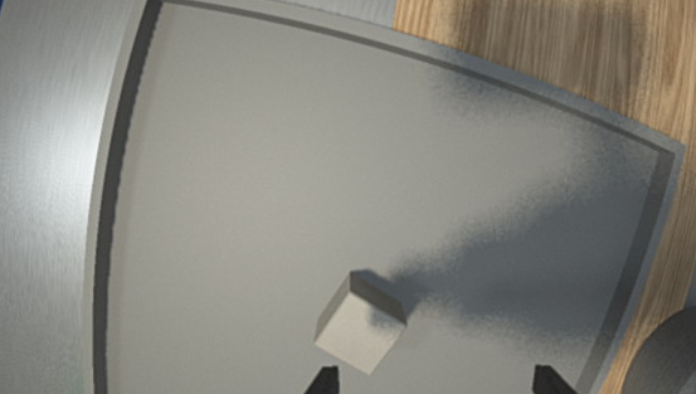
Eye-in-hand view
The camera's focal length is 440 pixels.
The vector from the point at column 92, row 387 to the tray at column 324, row 189 has a length of 170 millimeters.
The cube at column 360, row 324 lies at a distance from the point at column 77, row 204 of about 162 millimeters.
Looking at the cube at column 360, row 324 and the point at column 77, row 204, the camera sits closer to the cube at column 360, row 324.
In the real scene, the point at column 570, row 301 and the point at column 395, row 50 are separated by 156 millimeters, point to point.
The distance between the lens and the point at column 570, row 301 is 210 millimeters.
The range from the camera to the point at column 395, row 50 is 189 millimeters.
